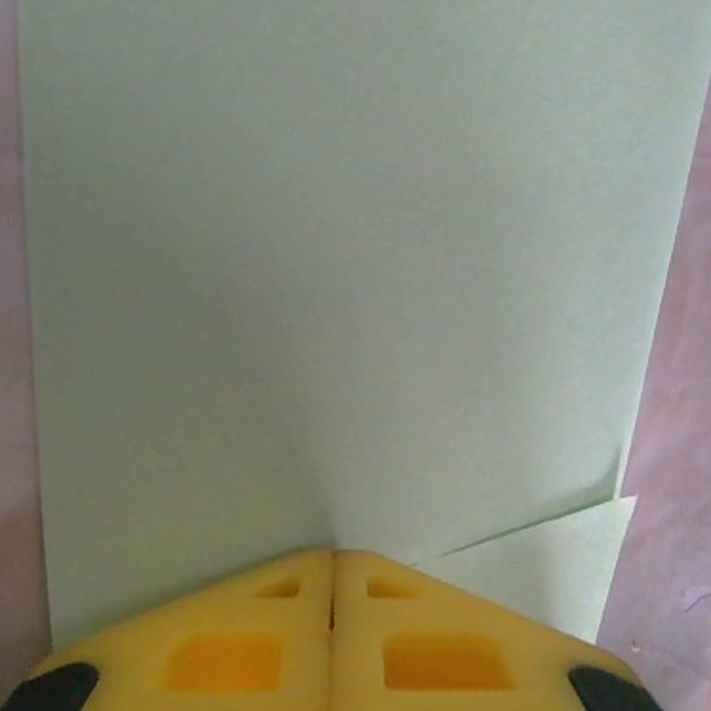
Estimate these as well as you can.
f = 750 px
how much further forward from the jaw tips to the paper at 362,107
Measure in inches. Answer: 0.4
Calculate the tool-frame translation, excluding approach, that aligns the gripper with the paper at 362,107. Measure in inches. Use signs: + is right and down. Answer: (0.1, -2.2)
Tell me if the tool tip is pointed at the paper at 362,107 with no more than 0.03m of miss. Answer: no
